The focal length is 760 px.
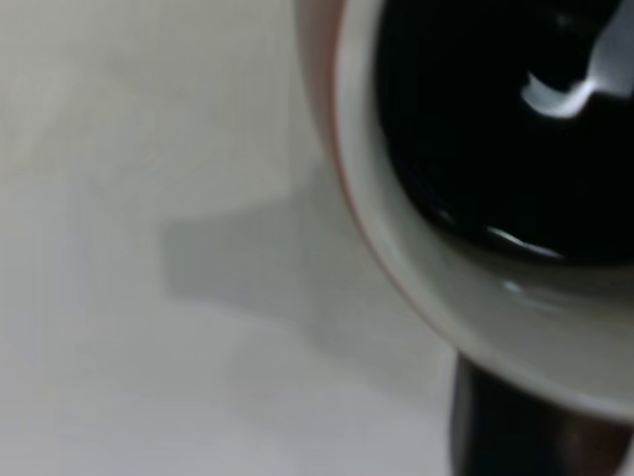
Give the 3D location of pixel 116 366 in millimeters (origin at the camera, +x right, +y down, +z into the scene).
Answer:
(-55, 35, 207)

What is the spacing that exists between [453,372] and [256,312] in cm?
5.5

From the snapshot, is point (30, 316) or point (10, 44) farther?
point (30, 316)

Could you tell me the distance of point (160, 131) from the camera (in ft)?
0.58

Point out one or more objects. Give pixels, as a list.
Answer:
- handle (598, 449)

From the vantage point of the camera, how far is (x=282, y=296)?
0.644 ft

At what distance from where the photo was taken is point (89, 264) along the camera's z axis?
0.19 meters

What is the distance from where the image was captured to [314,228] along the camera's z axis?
0.616 feet

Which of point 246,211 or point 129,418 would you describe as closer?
point 246,211

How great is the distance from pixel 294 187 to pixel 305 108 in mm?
19

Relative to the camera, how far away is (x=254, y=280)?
0.639ft

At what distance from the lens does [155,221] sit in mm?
189

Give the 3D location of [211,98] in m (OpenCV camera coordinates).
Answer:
(-0.024, -0.032, 0.175)

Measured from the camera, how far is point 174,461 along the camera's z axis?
0.22m

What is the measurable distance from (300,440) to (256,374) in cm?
2.5

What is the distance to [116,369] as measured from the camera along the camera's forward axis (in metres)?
0.21

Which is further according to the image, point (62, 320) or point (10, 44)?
point (62, 320)
